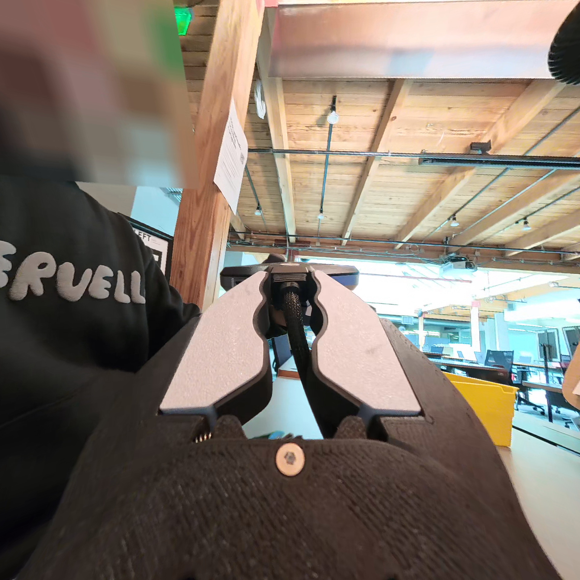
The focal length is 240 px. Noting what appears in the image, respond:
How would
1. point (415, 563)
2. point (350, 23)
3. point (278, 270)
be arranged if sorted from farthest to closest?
point (350, 23) > point (278, 270) > point (415, 563)

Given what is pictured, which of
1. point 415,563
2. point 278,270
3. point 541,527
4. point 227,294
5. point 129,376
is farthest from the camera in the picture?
point 129,376

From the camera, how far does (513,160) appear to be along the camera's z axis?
2.71 metres

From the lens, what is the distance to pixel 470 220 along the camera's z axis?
4774 millimetres

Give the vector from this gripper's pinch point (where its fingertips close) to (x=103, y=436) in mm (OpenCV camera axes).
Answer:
(-44, 43, -87)

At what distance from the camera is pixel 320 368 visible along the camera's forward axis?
7.4cm

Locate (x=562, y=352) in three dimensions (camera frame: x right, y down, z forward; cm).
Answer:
(262.1, 59.7, 234.0)

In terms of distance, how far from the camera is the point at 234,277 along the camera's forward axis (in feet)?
0.54

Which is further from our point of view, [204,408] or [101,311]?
[101,311]

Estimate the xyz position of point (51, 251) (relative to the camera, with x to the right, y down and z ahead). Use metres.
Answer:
(-0.246, -0.039, 0.250)

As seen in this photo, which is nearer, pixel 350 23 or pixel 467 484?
pixel 467 484

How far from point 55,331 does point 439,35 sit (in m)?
2.22

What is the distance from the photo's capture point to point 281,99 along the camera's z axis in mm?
2539

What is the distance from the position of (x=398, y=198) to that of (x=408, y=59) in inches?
124.81

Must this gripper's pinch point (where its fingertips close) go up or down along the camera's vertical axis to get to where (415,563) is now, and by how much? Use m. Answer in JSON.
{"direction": "down", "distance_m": 0.051}

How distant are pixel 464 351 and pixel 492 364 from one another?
1347 mm

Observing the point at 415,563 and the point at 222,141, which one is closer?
the point at 415,563

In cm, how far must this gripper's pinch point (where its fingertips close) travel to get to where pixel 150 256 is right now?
37.5

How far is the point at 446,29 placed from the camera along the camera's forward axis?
1422 mm

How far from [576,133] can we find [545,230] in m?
2.60

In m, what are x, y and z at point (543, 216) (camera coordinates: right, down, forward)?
(4.589, -1.327, 4.409)

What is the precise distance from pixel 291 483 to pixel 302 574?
1.2cm

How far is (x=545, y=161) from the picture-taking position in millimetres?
2691

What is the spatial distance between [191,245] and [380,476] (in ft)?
3.56

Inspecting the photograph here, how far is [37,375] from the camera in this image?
20.9 cm

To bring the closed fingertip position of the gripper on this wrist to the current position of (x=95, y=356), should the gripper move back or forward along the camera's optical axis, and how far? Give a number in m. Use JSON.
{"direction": "forward", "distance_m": 0.140}

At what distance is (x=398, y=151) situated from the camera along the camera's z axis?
324.6 cm
